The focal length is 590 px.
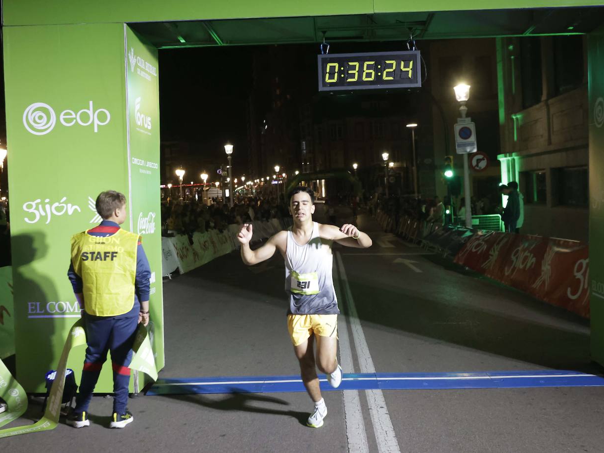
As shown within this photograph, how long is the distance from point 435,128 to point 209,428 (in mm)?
40371

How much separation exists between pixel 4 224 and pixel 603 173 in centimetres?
896

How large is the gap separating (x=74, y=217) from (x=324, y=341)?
2796 millimetres

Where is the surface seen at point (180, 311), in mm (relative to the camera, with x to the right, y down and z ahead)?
(-2194, 1531, 10701)

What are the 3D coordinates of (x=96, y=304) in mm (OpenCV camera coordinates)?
(-1686, 644, 4878)

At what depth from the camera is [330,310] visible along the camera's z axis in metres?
4.96

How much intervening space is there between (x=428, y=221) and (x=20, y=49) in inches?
720

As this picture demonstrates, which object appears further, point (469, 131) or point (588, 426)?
point (469, 131)

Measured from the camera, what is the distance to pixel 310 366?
4964 mm

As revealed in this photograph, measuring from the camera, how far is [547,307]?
10169mm

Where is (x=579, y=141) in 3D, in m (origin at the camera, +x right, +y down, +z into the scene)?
(9.17, -2.82, 19.55)

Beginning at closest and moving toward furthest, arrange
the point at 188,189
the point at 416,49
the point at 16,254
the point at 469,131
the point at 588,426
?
the point at 588,426 < the point at 16,254 < the point at 416,49 < the point at 469,131 < the point at 188,189

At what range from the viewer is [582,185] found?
19707mm

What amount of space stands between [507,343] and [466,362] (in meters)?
1.17

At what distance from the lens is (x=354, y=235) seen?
485 cm

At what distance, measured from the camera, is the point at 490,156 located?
41.7 metres

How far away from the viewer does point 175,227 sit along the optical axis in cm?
1787

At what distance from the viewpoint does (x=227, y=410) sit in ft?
17.7

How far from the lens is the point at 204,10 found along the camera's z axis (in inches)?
230

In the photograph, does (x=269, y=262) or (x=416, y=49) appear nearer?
(x=416, y=49)

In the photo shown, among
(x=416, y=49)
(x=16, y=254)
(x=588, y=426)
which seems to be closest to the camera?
(x=588, y=426)

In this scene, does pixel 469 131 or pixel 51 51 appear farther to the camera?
pixel 469 131

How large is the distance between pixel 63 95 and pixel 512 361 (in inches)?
222
